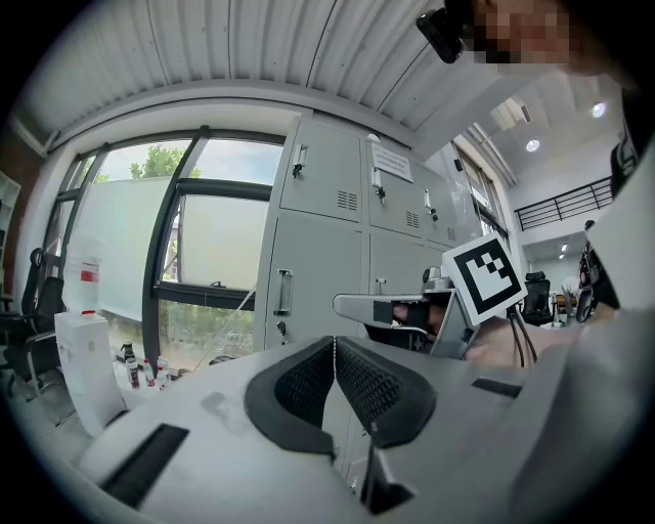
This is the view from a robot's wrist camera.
the surface at (279, 135) to the surface at (243, 258) straight line (metres) ... 1.247
the surface at (239, 155) z-depth (metres) ... 1.147
the surface at (214, 175) observed depth (metres) ... 1.055
lens-to-surface at (416, 312) distance (metres) ... 0.133
the surface at (372, 377) camera range (metres) ... 0.069
farther one between the surface at (314, 324) and the surface at (279, 135) ... surface at (279, 135)
